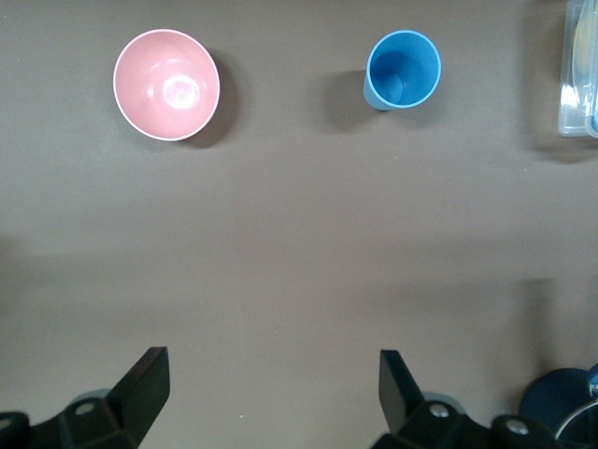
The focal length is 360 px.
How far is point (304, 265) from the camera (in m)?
0.544
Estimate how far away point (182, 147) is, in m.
0.519
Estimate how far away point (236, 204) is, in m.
0.531
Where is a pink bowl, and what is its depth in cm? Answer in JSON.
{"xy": [166, 81], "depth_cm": 49.8}
